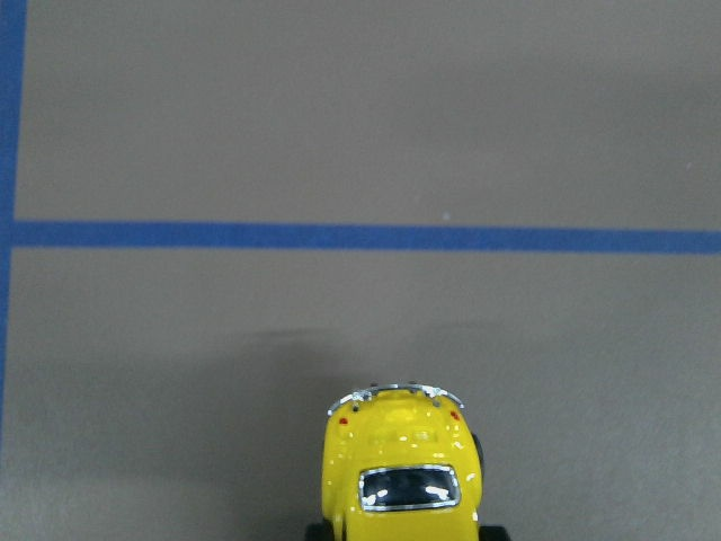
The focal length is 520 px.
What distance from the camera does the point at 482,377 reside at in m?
0.212

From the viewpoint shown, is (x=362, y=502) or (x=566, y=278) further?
(x=566, y=278)

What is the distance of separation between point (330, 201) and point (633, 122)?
13.9 cm

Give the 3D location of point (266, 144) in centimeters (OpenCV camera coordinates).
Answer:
(-3.9, -5.1, 21.4)

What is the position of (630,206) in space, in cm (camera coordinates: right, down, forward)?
(11.7, -2.7, 22.5)

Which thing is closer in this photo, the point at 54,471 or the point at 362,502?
the point at 362,502

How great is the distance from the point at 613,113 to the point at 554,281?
8.1 centimetres

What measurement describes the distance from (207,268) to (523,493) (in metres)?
0.155

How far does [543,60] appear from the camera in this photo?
0.750ft

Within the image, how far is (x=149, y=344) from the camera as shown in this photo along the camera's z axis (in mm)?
203

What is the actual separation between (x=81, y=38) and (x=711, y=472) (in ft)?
1.040

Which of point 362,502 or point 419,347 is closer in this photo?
point 362,502

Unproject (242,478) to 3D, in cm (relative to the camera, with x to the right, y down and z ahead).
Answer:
(-4.6, 8.1, 20.1)

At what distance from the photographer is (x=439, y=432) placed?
0.466 feet

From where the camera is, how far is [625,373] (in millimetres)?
217

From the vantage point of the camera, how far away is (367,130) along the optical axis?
0.717 ft

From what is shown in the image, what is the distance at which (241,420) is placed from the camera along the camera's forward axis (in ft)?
0.666

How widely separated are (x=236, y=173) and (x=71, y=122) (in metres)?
0.069

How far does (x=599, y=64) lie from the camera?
231 mm

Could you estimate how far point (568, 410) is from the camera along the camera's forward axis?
214mm

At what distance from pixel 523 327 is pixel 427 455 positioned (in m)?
0.096
